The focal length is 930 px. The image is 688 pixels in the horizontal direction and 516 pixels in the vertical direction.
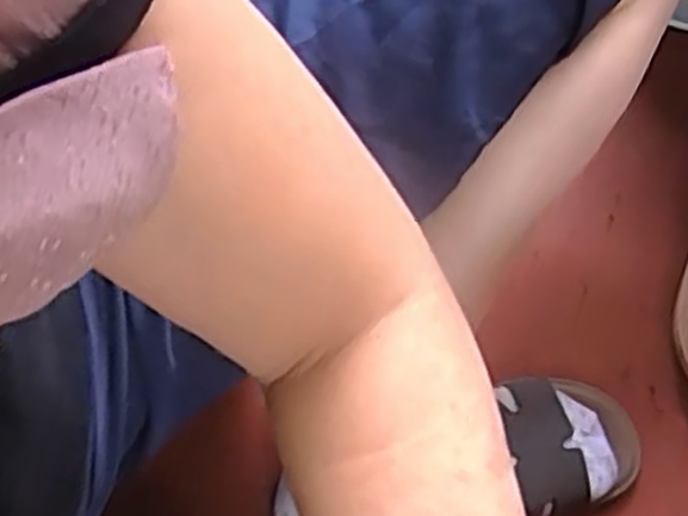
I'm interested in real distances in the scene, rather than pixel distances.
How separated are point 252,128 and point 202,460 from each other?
0.445 metres

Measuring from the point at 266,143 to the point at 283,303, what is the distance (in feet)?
0.152

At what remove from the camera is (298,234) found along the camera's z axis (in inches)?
9.54

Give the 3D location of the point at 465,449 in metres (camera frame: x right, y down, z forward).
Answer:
(0.036, 0.057, 0.272)

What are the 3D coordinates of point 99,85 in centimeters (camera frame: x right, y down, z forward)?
(-4.6, -3.3, 18.8)

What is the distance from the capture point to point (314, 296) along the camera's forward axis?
0.831 feet

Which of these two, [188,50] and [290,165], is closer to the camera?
[188,50]

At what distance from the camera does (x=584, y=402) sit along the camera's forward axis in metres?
0.593

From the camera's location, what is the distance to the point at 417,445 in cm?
26.7

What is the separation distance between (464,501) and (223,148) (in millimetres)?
124

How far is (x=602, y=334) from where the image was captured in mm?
634

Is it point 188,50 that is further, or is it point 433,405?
point 433,405

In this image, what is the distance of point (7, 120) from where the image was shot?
17.4 cm

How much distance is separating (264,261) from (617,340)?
44.7 cm

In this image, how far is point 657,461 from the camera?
59.8 centimetres

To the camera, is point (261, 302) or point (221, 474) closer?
point (261, 302)

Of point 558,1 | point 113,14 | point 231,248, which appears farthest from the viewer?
point 558,1

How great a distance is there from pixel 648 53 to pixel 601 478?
269 millimetres

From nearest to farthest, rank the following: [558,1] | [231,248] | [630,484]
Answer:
[231,248], [558,1], [630,484]

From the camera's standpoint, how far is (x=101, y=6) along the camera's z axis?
0.190m

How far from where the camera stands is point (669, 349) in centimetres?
61.9

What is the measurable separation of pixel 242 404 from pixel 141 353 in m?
0.185

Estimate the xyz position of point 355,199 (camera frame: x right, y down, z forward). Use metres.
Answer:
(0.004, -0.016, 0.260)
